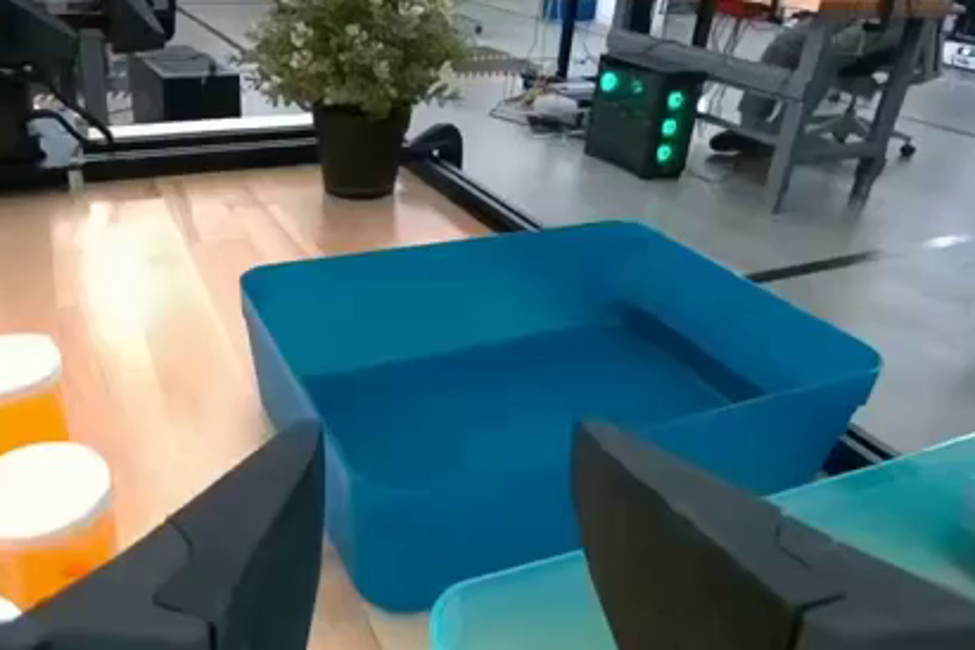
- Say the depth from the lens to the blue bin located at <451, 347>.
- around 44.9 cm
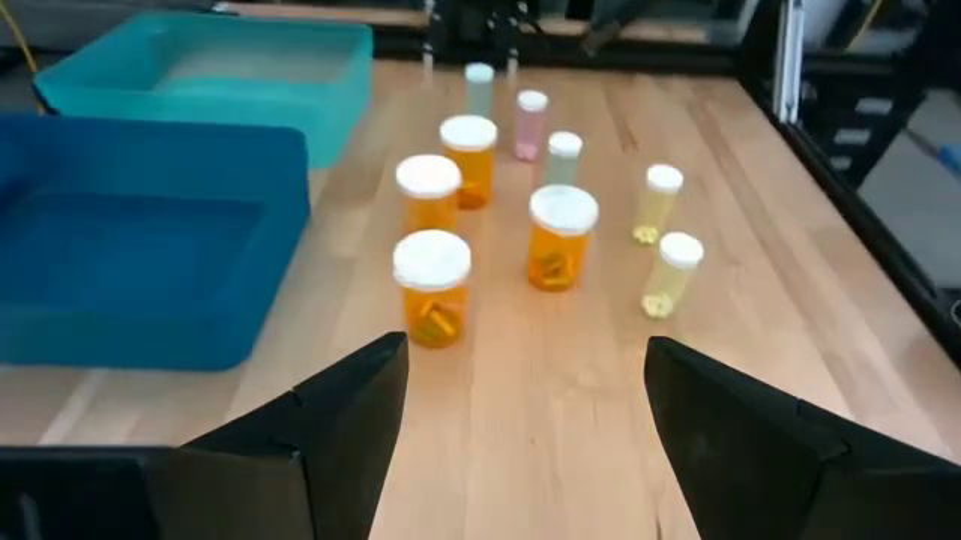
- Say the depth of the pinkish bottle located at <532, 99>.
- around 44.2 cm
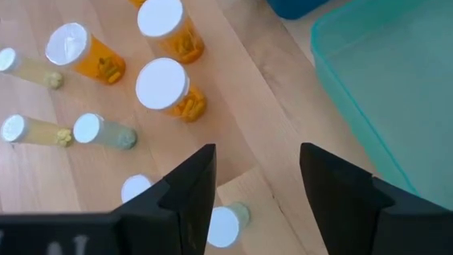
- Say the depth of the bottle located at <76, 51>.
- around 23.4 cm
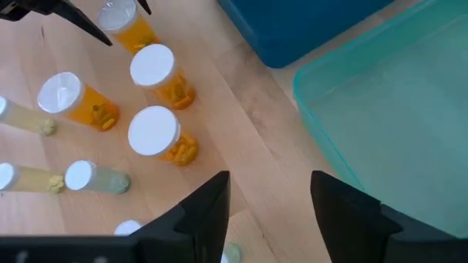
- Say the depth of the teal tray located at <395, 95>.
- around 24.6 cm
